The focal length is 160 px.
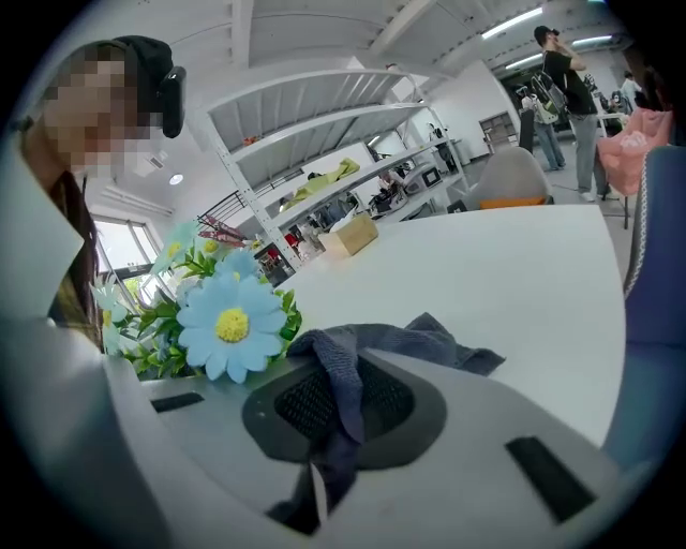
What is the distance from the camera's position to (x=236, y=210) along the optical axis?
232.30 inches

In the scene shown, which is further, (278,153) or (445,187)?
(445,187)

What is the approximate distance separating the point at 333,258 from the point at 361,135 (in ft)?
5.26

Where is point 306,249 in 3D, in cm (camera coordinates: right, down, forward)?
(-27.0, -14.0, 103.9)

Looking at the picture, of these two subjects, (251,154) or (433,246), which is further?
(251,154)

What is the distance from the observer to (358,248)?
0.45m

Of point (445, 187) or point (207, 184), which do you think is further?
point (207, 184)

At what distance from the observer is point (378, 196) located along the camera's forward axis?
1472 millimetres

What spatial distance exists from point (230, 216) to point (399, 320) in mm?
7881

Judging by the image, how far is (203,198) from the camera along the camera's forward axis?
16.717ft

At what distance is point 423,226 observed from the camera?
355 mm

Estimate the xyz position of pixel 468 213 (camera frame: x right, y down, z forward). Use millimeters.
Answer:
(249, -116, 277)

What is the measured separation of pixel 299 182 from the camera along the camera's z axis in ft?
21.94

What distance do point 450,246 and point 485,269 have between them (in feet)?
0.28

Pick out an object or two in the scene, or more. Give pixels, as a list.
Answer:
- dark grey-blue cloth (398, 344)

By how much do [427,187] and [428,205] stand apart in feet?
2.61

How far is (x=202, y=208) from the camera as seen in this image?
518.3 centimetres

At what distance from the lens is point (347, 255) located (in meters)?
0.46
